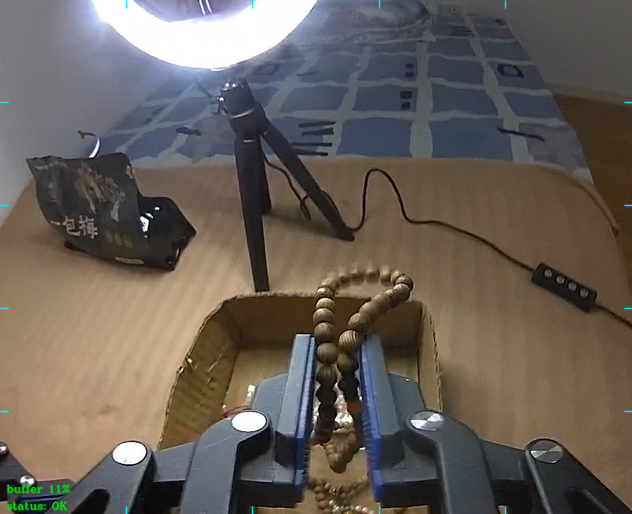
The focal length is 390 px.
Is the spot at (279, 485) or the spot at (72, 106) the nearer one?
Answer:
the spot at (279, 485)
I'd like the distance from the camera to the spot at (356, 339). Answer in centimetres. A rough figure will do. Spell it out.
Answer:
eleven centimetres
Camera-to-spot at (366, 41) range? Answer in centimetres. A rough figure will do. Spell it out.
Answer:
ninety-three centimetres
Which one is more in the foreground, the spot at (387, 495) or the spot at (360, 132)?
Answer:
the spot at (387, 495)
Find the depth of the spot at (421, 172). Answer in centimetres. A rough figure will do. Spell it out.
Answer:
forty-eight centimetres
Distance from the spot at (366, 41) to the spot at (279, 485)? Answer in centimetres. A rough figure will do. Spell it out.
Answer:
one hundred seven centimetres
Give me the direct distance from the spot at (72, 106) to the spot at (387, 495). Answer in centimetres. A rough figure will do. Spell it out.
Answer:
ninety-four centimetres
